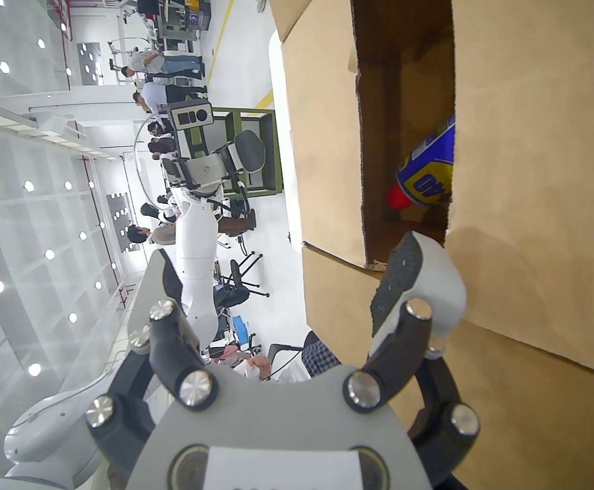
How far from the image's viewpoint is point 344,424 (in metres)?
0.052

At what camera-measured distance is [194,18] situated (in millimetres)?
3171

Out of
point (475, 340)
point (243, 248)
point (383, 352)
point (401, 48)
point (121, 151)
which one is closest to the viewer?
point (383, 352)

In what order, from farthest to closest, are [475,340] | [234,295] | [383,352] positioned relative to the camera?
[234,295] → [475,340] → [383,352]

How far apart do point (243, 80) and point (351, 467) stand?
10.471 ft

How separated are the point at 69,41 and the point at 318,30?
292.98 inches

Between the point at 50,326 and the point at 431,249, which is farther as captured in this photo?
the point at 50,326

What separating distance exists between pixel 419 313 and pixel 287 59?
275 millimetres

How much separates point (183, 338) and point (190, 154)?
0.338 metres

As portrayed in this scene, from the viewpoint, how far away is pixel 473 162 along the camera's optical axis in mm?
96

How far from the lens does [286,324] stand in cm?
270.4

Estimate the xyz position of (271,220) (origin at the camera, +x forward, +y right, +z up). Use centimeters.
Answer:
(268.5, -17.6, 20.0)

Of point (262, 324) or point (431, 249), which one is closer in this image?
point (431, 249)

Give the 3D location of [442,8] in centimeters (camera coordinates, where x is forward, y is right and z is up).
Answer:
(17.7, 14.5, 20.9)

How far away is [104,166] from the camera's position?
210.78 inches

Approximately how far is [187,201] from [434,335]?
42.8 centimetres

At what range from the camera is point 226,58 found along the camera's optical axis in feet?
9.630

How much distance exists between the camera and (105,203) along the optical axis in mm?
5474

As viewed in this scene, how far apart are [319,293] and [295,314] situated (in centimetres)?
231.7

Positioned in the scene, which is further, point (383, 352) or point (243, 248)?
point (243, 248)

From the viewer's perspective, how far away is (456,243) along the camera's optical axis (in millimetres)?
112

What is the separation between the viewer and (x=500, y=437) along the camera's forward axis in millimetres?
109

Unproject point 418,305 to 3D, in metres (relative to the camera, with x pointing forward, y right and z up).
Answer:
(0.071, 0.044, -0.023)
